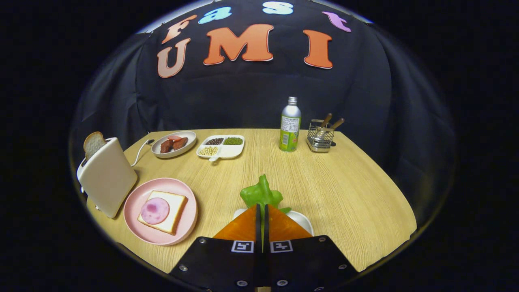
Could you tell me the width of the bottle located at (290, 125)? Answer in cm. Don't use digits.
six centimetres
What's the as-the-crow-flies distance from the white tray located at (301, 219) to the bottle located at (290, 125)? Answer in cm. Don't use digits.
thirty-one centimetres
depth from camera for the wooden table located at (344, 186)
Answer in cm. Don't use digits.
twenty-nine centimetres
